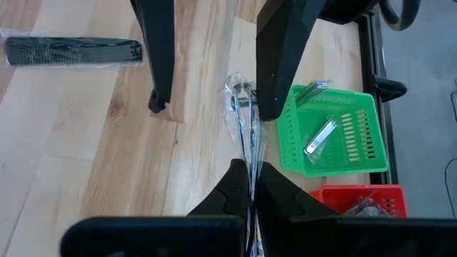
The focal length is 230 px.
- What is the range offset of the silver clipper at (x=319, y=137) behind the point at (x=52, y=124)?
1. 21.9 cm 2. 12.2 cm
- 2. 12.2 cm
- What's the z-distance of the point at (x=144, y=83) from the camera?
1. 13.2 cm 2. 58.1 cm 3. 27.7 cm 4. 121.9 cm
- 3. 27.7 cm
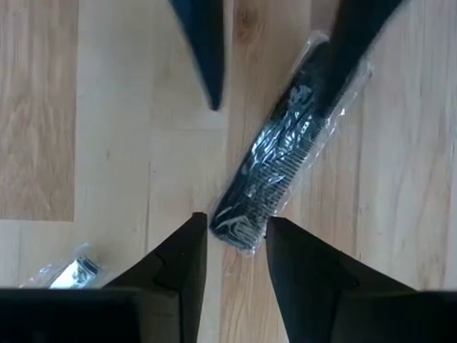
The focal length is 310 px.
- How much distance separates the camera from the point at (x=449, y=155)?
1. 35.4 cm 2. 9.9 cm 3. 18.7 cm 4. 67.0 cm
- 3. 18.7 cm
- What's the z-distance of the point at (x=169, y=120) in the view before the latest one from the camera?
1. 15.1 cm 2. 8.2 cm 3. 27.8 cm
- 3. 27.8 cm
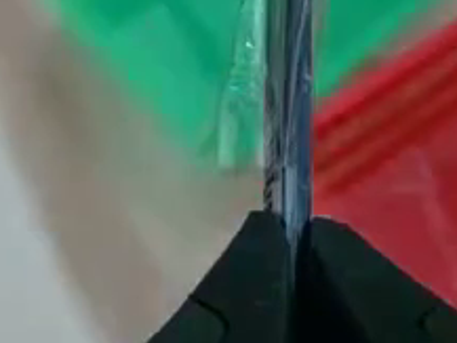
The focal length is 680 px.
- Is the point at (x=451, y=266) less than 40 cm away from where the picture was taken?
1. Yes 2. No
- 1. Yes
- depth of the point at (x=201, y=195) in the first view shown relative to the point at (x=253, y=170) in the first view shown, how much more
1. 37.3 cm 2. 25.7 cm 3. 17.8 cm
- 3. 17.8 cm
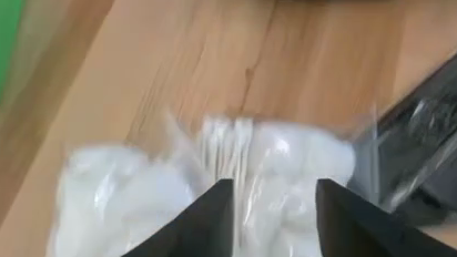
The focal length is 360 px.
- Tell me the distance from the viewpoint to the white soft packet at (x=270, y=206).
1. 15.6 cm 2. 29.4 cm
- 1. 15.6 cm
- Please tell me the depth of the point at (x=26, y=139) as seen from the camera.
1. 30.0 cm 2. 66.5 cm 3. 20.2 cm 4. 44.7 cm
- 3. 20.2 cm
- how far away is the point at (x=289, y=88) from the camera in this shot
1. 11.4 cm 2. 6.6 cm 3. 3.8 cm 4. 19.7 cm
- 4. 19.7 cm
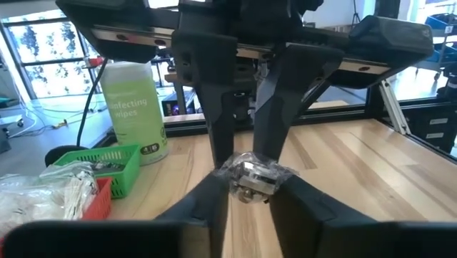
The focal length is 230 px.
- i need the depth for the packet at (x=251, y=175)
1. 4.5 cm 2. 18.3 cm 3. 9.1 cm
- 3. 9.1 cm
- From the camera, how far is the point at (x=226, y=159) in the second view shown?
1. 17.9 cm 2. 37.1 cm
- 1. 17.9 cm
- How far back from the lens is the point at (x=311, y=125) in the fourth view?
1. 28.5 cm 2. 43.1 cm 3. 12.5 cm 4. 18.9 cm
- 4. 18.9 cm
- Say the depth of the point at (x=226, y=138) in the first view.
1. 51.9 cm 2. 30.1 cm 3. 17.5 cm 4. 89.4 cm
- 2. 30.1 cm
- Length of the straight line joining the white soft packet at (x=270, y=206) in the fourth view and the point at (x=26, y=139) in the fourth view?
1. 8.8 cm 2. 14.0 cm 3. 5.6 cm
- 2. 14.0 cm
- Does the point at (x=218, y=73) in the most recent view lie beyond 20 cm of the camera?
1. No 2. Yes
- 1. No
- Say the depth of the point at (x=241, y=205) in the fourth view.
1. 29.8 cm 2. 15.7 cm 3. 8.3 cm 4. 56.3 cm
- 2. 15.7 cm
